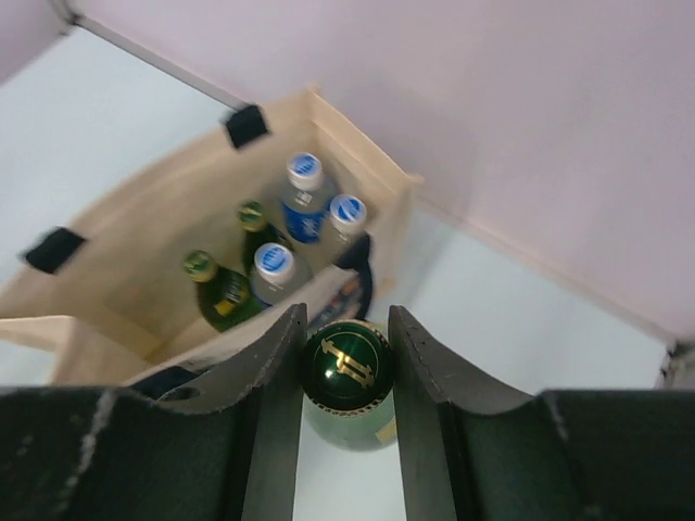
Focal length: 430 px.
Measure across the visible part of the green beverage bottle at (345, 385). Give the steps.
Real size ≈ 1.7 cm
Endpoints: (303, 387), (392, 384)
Size in the image = sqrt((392 - 303)^2 + (387 - 384)^2) = 89 px
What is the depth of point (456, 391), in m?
0.072
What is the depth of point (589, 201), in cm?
46.5
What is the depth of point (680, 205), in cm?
40.6
